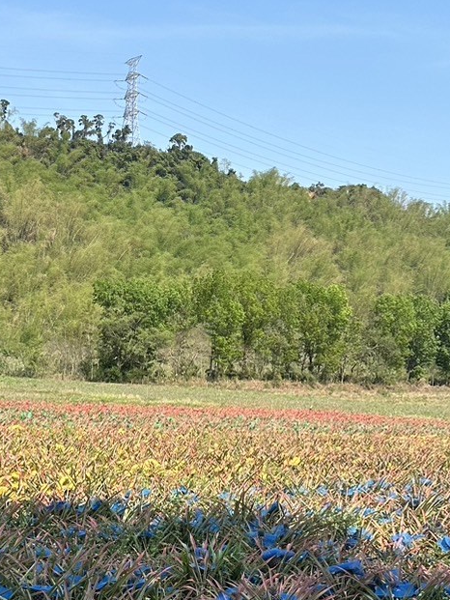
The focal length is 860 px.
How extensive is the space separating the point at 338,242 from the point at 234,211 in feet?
33.2

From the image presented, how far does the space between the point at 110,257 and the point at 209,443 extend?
2017 inches

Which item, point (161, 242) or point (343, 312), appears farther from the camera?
point (161, 242)

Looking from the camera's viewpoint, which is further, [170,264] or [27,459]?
[170,264]

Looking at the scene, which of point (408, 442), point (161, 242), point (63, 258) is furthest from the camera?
point (161, 242)

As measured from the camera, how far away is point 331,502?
5.95 m

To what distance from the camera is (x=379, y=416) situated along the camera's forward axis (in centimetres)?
1954

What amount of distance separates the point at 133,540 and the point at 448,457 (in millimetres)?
6074

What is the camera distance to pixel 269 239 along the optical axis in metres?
74.5

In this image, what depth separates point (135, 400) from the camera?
22.8 meters

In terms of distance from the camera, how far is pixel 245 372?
44.5 meters

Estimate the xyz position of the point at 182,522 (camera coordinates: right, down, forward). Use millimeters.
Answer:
(-240, 1251, 4751)

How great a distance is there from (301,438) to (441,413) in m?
16.2

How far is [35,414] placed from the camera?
13210 millimetres

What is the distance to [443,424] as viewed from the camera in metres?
18.3

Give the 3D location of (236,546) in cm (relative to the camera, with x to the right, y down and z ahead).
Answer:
(6, 121, 415)

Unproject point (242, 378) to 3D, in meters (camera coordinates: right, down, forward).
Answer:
(0.89, 3.97, 43.37)

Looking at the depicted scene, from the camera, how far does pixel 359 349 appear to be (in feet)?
159

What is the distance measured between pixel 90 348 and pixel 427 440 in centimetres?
2800

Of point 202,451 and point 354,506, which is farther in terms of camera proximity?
point 202,451

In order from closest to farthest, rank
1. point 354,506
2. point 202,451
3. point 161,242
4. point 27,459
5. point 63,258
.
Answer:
point 354,506
point 27,459
point 202,451
point 63,258
point 161,242

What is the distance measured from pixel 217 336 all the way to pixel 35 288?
1312 cm

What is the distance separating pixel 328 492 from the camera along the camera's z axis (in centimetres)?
661
